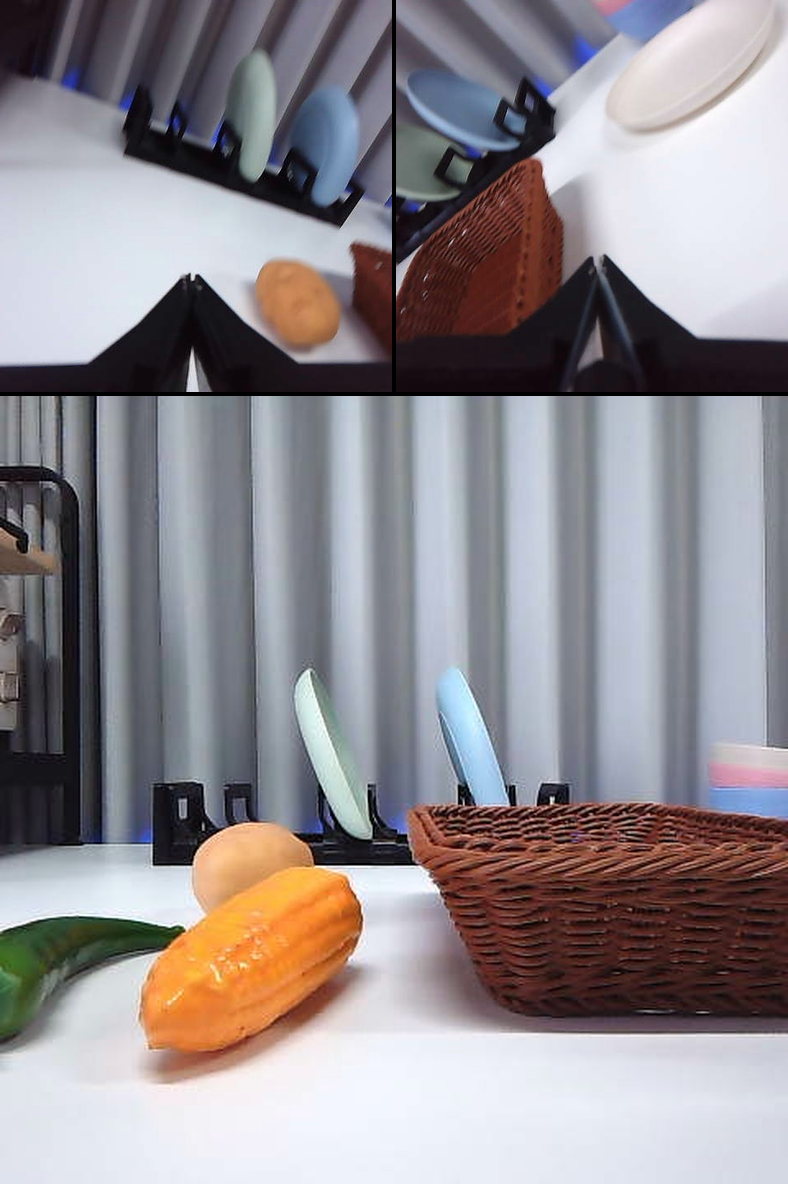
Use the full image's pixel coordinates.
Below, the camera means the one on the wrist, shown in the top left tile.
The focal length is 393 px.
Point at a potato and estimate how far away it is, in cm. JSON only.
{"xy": [298, 302], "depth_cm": 33.0}
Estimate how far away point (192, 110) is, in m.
0.808
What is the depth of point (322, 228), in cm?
66.4
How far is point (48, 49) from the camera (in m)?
0.697
